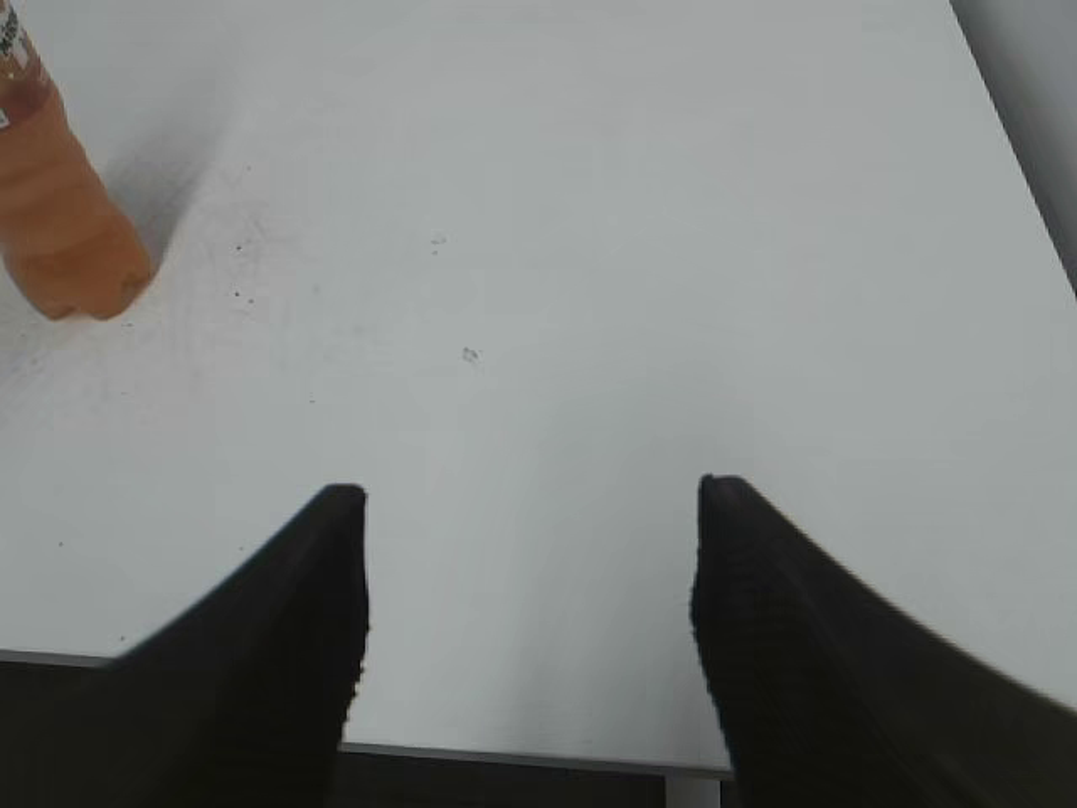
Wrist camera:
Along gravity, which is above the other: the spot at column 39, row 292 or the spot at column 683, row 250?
spot at column 39, row 292

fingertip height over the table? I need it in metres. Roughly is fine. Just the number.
0.22

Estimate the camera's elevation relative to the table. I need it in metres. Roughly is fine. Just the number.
0.33

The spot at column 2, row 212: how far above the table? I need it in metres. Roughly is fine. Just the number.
0.08

